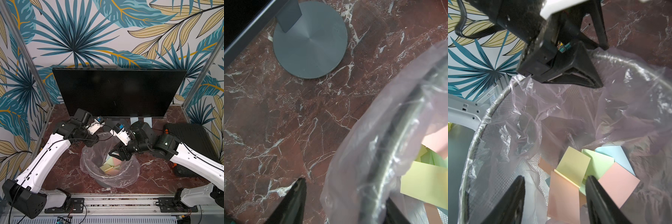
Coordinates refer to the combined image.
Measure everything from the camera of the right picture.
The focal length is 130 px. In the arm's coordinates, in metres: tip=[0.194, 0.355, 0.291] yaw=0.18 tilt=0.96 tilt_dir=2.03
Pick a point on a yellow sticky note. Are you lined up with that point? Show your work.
Yellow sticky note: at (574, 166)
Going straight down, the gripper lands at: (594, 176)
Error right in the picture ~ -0.026 m
Error up in the picture ~ 0.017 m
Picture right, in the arm's axes = (cos(yaw), sin(yaw)) = (cos(0.18), sin(0.18)) = (0.984, 0.179)
Picture up, in the arm's axes = (-sin(yaw), cos(yaw)) = (-0.179, 0.984)
Move = error right * picture right + error up * picture up = -0.026 * (0.984, 0.179) + 0.017 * (-0.179, 0.984) = (-0.029, 0.012) m
New position = tip + move = (0.194, 0.355) + (-0.029, 0.012) = (0.165, 0.367) m
Distance to move = sqrt((-0.029)**2 + 0.012**2) = 0.031 m
Lined up (within 0.02 m)? 0.031 >= 0.02, so no
